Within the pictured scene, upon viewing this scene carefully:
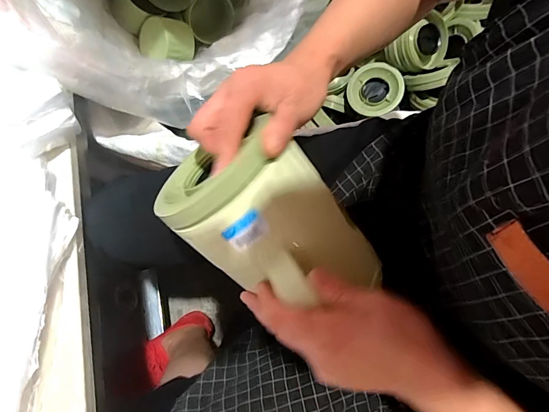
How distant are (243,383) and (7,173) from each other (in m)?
0.388

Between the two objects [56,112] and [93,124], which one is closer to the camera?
[56,112]

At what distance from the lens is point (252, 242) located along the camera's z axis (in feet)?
0.968

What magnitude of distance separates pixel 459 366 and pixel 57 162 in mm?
508

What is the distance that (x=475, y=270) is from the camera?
0.851 feet

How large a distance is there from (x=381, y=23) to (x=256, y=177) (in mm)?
221

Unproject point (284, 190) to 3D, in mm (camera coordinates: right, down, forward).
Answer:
(7, -13, 296)

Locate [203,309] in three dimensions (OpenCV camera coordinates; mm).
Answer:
(-205, 296, 1041)

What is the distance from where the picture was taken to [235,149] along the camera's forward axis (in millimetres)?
286

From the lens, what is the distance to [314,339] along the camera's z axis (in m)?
0.282

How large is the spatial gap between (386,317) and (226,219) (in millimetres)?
141

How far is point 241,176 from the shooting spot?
275mm

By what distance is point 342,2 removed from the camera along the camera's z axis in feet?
1.184

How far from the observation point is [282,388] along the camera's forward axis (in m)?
0.422

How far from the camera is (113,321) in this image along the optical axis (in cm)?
98.3

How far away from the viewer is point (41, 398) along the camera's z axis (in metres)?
0.391

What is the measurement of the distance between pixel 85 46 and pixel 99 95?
0.069 m

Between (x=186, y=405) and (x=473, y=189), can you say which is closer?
(x=473, y=189)

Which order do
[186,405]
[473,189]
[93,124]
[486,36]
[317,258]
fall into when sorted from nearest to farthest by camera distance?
1. [473,189]
2. [486,36]
3. [317,258]
4. [186,405]
5. [93,124]

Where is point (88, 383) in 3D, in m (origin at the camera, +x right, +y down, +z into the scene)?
(-0.216, 0.205, 0.413)

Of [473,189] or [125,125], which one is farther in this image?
[125,125]

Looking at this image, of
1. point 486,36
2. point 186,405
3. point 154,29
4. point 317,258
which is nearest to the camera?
point 486,36

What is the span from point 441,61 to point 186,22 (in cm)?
61.4
